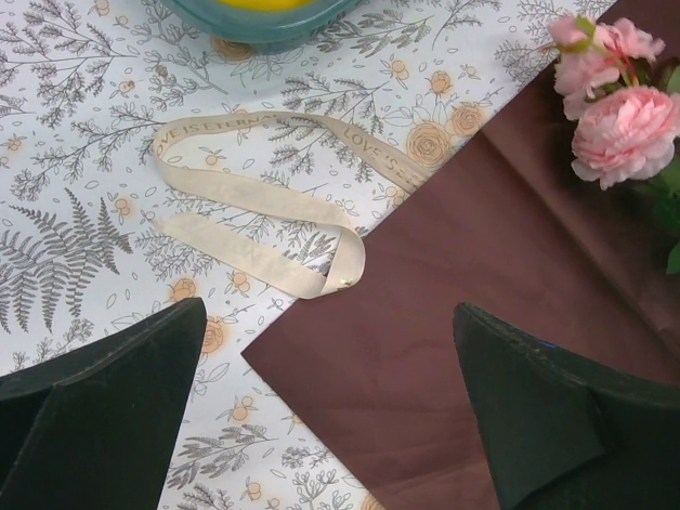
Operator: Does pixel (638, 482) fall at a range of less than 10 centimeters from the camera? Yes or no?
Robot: Yes.
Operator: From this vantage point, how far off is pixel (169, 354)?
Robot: 11.8 centimeters.
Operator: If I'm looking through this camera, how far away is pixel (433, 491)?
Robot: 34.5 centimeters.
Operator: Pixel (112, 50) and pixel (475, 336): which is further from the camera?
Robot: Pixel (112, 50).
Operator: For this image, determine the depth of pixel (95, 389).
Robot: 8.1 centimeters.
